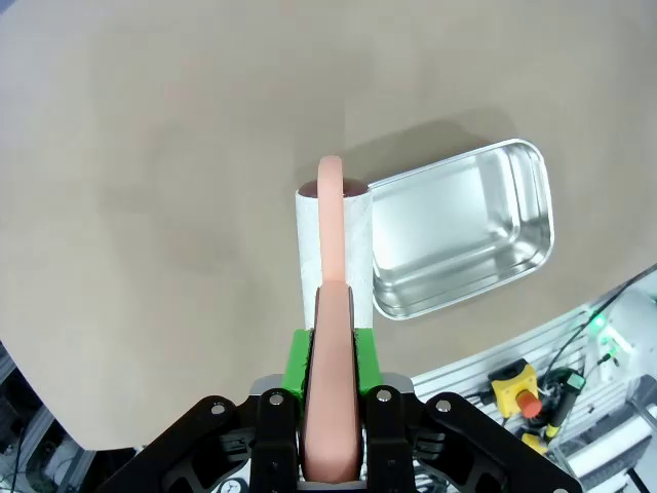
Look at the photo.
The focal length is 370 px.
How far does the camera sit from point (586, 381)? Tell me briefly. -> Around 0.633 m.
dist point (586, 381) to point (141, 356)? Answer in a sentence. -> The distance is about 0.829 m.
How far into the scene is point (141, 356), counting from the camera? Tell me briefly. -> Approximately 0.391 m.
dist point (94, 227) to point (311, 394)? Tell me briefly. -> Looks like 0.335 m.
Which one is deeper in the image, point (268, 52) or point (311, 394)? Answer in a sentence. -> My answer is point (268, 52).
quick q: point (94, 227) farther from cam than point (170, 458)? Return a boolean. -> True
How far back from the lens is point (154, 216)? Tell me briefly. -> Roughly 0.338 m.
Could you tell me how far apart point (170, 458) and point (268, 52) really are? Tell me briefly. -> roughly 0.315 m
